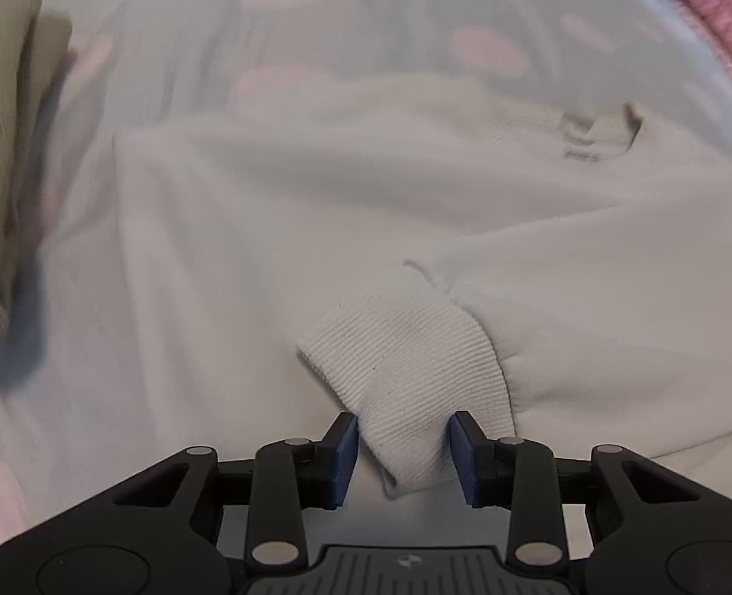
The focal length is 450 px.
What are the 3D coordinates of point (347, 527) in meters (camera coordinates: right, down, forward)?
(-0.009, 0.090, 0.161)

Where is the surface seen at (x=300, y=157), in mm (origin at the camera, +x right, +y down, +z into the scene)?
(-36, -75, 233)

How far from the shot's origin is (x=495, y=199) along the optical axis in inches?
9.30

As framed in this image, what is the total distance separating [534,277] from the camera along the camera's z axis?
21.1 cm

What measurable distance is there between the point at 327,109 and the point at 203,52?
0.105m

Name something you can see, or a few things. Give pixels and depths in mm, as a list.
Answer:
- white sweatshirt [298, 228]: 215 mm
- ribbed cuff [406, 360]: 167 mm

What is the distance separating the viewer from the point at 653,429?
0.186m

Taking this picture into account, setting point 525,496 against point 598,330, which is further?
point 598,330

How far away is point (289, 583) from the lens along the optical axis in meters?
0.053

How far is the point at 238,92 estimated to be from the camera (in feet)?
0.816

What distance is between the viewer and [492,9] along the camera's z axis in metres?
0.367

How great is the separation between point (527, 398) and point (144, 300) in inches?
6.83

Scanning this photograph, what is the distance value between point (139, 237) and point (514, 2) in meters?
0.432

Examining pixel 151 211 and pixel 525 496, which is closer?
pixel 525 496

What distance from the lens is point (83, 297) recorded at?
17.7cm

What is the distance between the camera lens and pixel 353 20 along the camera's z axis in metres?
0.307

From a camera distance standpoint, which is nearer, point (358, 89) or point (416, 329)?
point (416, 329)

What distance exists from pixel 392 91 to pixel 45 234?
0.733 feet
